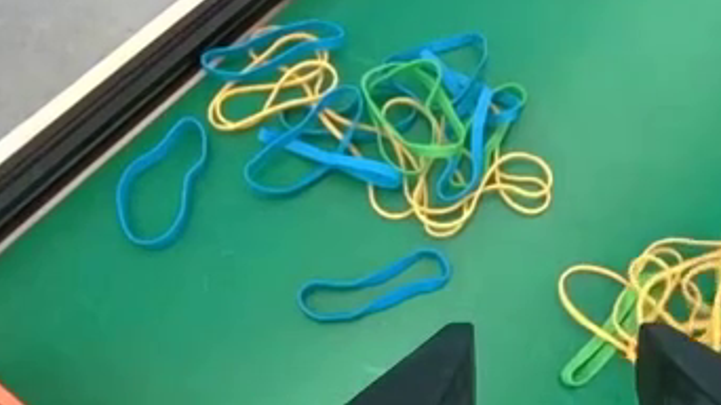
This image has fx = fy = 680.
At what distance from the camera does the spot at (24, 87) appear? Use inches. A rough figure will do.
Its depth is about 57 in.
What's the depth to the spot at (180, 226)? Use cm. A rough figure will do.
It's roughly 37 cm from the lens.
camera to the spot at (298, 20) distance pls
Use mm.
The depth is 431 mm.
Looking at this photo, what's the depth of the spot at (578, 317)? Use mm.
Maybe 337 mm.
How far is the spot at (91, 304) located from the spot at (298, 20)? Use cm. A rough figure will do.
Around 20 cm.
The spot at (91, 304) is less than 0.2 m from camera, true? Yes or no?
no
